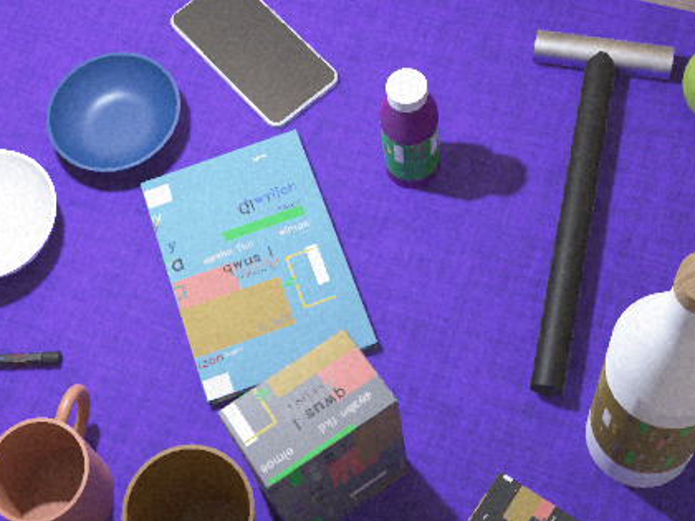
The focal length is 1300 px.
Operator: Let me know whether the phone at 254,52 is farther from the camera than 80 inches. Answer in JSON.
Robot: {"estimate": false}
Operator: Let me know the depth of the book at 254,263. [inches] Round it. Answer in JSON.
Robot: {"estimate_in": 41}
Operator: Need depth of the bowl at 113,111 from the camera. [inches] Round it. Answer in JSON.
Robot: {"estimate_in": 44}
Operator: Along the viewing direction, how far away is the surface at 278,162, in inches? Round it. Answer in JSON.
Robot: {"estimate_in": 42}
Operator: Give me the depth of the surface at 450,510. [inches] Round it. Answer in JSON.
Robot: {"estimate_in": 38}
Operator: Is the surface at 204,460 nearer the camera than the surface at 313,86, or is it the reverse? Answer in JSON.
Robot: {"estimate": "surface at 204,460"}
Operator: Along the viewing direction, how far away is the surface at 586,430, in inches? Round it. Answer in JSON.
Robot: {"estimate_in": 38}
